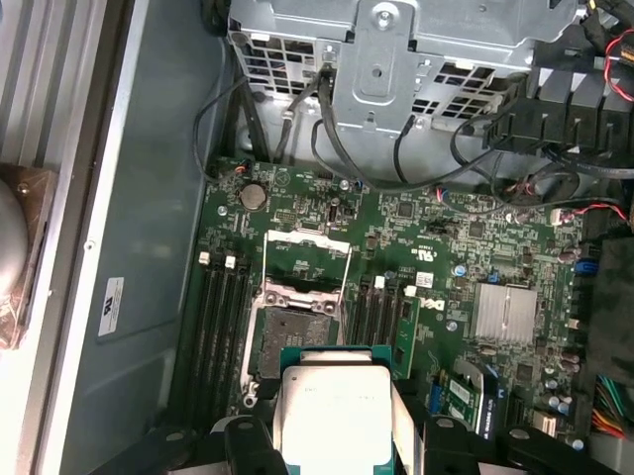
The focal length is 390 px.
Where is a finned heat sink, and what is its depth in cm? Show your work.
Location: (504, 313)
Opposite edges: (474, 310), (534, 317)
Apparent span = sqrt((534 - 474)**2 + (317 - 310)**2) = 60 px
Actual span ~ 4.6 cm
Distance = focal length * actual span / apparent span = 390 * 4.6 / 60 = 29.9 cm
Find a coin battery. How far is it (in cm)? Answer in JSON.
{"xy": [255, 195], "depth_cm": 31.4}
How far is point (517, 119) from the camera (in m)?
0.244
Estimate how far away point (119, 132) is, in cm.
17.1
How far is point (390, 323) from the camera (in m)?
0.303
